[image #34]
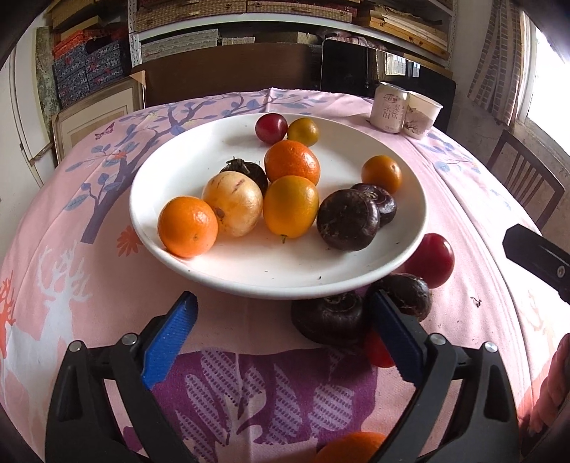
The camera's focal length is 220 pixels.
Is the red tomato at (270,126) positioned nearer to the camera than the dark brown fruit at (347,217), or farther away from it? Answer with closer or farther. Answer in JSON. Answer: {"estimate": "farther"}
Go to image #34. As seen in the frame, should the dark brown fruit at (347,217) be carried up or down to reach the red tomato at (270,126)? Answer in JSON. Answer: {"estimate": "up"}
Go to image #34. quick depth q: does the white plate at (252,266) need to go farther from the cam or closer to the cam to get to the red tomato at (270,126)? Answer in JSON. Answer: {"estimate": "farther"}
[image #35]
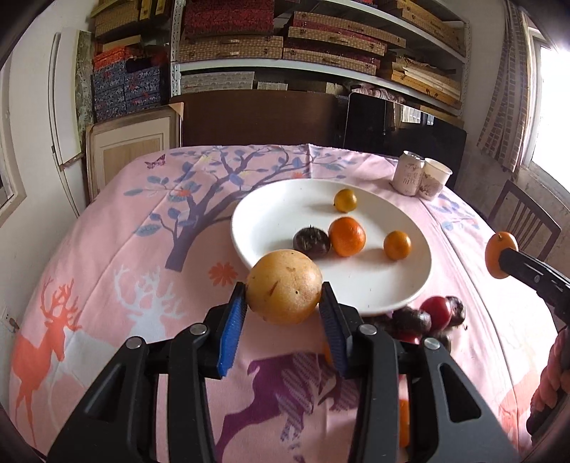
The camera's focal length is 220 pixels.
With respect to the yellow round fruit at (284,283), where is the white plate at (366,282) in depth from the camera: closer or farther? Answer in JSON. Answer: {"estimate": "farther"}
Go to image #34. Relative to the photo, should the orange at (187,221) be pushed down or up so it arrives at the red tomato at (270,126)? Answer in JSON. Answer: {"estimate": "up"}
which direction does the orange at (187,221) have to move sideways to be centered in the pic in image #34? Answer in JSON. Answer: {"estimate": "right"}
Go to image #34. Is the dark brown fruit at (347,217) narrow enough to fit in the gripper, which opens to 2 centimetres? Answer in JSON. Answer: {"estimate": false}
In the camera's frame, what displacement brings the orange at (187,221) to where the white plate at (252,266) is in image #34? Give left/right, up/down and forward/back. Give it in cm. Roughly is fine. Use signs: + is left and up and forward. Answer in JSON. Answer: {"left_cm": -3, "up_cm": -3, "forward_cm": 2}
